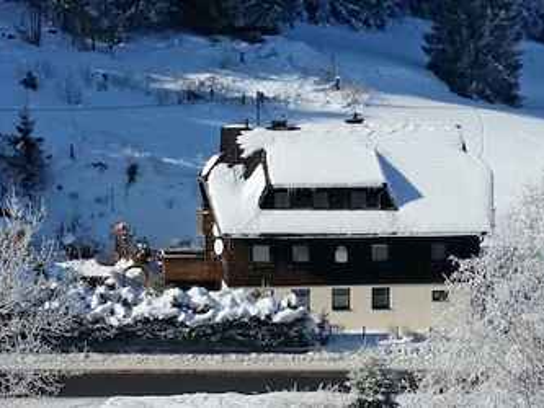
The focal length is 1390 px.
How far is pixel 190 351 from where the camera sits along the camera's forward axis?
3711 cm

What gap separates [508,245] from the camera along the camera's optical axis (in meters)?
24.0

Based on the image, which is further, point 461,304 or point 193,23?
point 193,23

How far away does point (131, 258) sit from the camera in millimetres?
46507

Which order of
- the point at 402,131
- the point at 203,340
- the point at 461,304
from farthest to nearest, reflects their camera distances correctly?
the point at 402,131 > the point at 203,340 > the point at 461,304

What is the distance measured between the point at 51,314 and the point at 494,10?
46199 mm

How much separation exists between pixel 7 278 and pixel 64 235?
21.3 metres

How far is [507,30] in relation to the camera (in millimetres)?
75256

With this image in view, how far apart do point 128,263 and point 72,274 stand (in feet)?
17.6

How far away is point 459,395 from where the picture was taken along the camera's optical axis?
957 inches

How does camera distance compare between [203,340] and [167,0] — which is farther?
[167,0]

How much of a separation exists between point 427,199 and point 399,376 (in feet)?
29.2

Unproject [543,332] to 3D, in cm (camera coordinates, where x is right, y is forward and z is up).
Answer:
(453, 2320, -214)

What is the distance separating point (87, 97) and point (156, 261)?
17.6 meters

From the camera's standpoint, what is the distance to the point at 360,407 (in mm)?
28588

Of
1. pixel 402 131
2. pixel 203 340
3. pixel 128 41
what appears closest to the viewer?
pixel 203 340

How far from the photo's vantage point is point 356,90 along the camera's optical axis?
67.8 metres

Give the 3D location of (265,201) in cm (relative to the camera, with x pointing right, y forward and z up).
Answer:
(-19, 4137, 7)

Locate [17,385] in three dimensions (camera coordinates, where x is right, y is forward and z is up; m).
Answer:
(-5.78, 31.47, -4.13)

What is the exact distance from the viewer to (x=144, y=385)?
33.8 meters

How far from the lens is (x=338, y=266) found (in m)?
40.9

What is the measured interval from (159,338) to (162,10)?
121 feet
